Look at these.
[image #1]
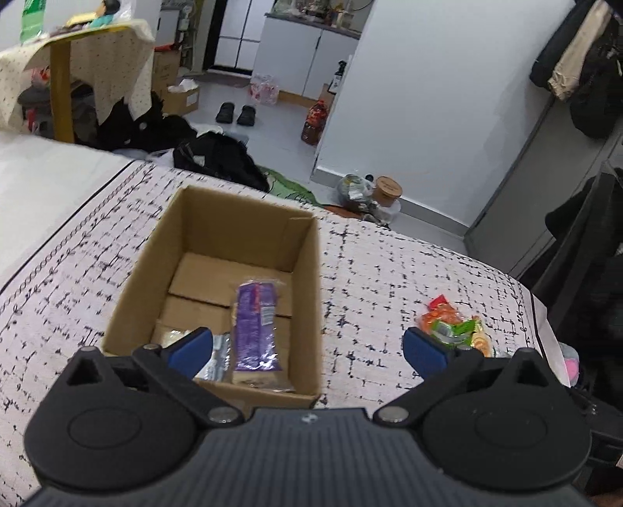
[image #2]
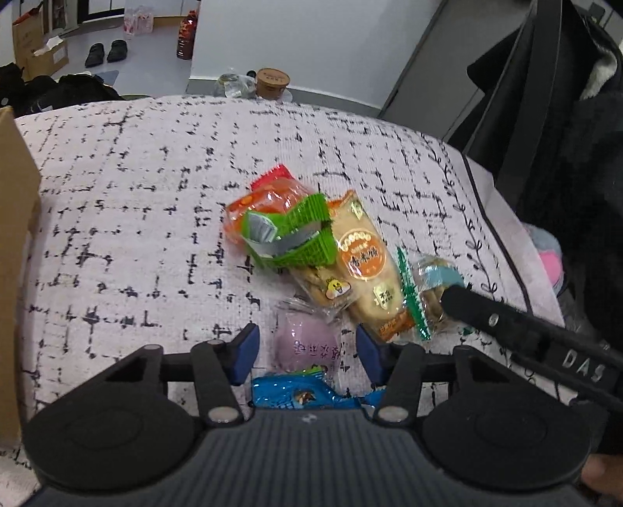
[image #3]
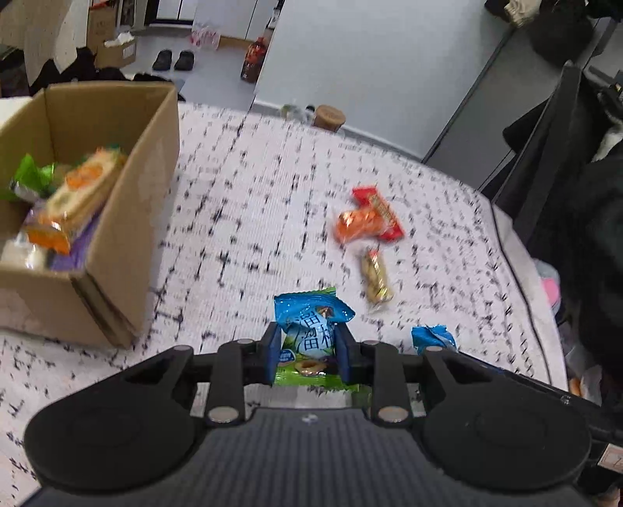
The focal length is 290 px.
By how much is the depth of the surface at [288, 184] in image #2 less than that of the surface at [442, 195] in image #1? 120.8 cm.
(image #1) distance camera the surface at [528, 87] About 86.4 cm.
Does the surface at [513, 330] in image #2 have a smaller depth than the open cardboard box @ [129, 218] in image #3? Yes.
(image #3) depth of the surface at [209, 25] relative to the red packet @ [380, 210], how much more About 129.1 cm.
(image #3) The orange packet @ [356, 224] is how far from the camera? About 26.5 cm.
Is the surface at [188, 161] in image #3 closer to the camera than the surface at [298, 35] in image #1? Yes.
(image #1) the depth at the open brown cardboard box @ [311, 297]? About 25.0 cm.
